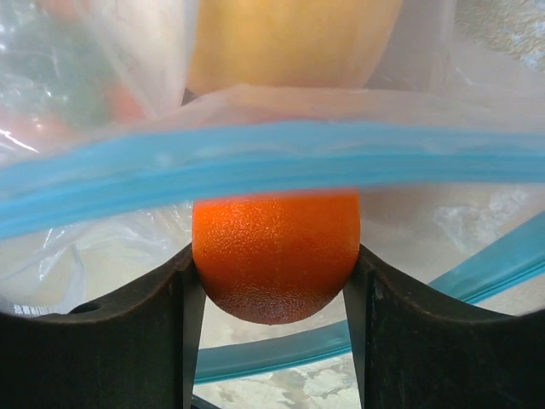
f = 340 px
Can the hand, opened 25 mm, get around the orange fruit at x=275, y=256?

No.

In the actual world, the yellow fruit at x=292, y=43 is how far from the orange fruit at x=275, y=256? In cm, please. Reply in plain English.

The direct distance between the yellow fruit at x=292, y=43 and the orange fruit at x=275, y=256 works out to 8.8 cm.

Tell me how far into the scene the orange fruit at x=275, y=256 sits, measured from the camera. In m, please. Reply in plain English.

The orange fruit at x=275, y=256 appears at a camera distance of 0.102 m.

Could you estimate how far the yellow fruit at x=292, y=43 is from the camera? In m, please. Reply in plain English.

The distance from the camera to the yellow fruit at x=292, y=43 is 0.135 m.

